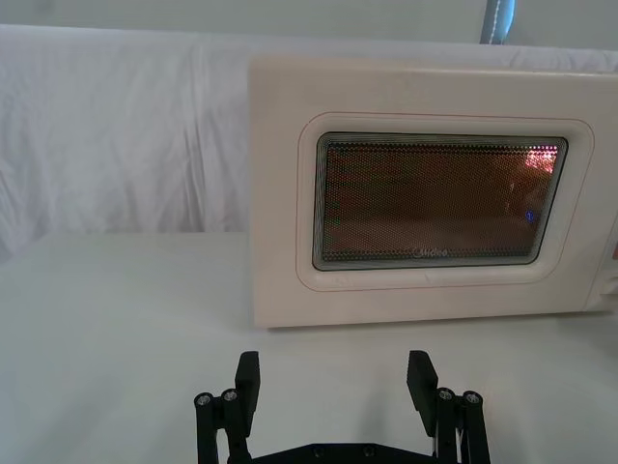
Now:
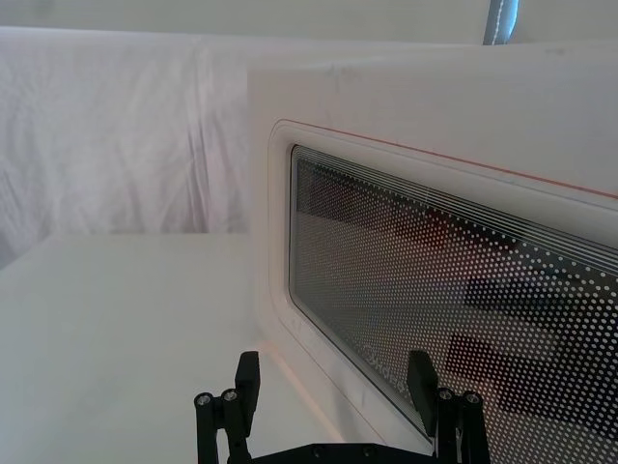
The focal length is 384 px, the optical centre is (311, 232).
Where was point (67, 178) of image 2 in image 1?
[62, 177]
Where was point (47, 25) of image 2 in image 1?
[42, 23]
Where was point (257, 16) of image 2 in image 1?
[253, 14]
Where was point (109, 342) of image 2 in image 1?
[105, 342]
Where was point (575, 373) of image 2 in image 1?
moved
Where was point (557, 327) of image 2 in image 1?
moved
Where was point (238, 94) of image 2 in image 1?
[234, 92]
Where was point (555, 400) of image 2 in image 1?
moved
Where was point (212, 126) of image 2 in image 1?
[209, 124]
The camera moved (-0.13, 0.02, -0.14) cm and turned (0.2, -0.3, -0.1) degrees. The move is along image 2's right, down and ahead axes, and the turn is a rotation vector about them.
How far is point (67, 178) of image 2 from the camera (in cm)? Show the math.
Same point in image 1: (62, 177)
Lens distortion: small
With the camera's turn undone = (62, 177) rotated by (-0.2, 0.3, 0.1) degrees = (65, 178)
Disparity in x = 65 - 67 = -2 px, too small to triangulate
Estimated depth ≈ 64.1 cm
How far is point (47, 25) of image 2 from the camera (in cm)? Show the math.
Same point in image 1: (42, 23)
Lens distortion: small
With the camera's turn undone = (42, 23) rotated by (-0.2, 0.3, 0.1) degrees = (46, 25)
Disparity in x = 46 - 47 = -1 px, too small to triangulate
Estimated depth ≈ 77.4 cm
